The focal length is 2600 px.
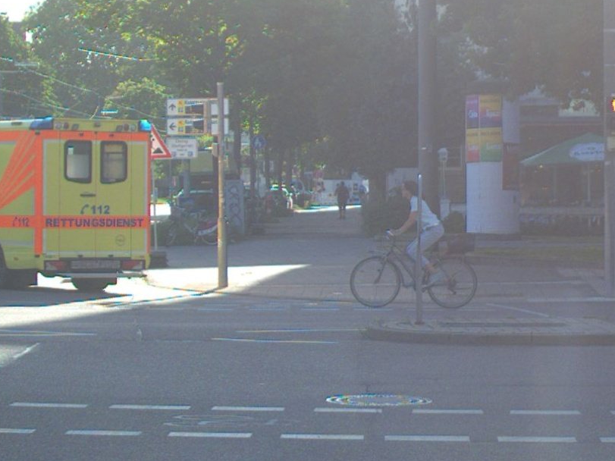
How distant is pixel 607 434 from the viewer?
55.2ft

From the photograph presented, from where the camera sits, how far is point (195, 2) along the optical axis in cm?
7672

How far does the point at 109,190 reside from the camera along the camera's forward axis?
41.4 m

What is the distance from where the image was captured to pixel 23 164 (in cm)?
4224

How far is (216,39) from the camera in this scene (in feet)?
252

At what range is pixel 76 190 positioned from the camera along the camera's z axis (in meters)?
41.0

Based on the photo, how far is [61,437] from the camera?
53.3 feet

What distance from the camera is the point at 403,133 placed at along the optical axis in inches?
2830

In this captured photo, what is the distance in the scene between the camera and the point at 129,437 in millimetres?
16276
